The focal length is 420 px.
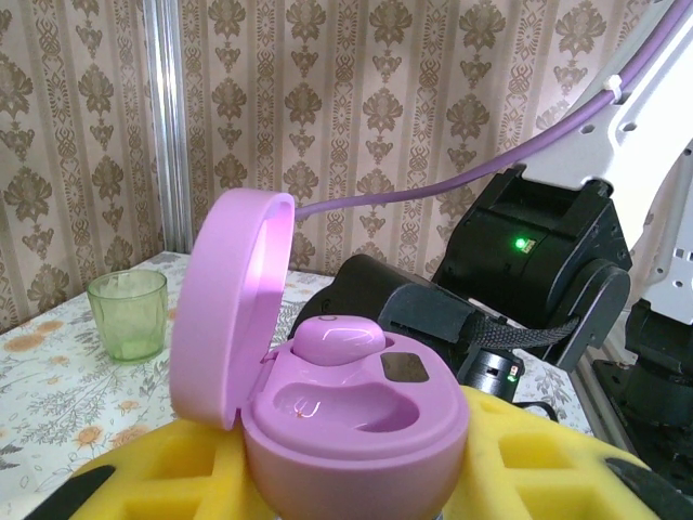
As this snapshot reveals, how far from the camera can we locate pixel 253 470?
6.5 cm

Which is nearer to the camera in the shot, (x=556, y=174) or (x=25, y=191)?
(x=556, y=174)

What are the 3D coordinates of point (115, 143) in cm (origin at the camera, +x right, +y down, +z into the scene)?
(-38.9, -19.4, 69.3)

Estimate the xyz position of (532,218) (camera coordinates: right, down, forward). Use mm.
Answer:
(91, -21, 210)

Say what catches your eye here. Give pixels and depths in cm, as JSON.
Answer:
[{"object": "open pink case", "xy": [325, 406], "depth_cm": 7.4}]

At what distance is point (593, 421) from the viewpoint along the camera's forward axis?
0.452m

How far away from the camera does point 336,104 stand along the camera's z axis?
727 mm

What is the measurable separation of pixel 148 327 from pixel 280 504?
0.472 m

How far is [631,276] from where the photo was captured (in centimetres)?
71.5

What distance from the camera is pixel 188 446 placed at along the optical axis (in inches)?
2.67

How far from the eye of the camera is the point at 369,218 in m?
0.780

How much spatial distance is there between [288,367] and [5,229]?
2.051ft

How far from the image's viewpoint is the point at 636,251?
0.700 metres

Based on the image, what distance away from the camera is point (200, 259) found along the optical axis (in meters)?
0.056

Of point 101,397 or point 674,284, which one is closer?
point 674,284

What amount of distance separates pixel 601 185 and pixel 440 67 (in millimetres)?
551

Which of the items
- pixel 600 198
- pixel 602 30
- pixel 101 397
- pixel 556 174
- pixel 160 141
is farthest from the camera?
pixel 160 141

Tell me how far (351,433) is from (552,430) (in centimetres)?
3.5
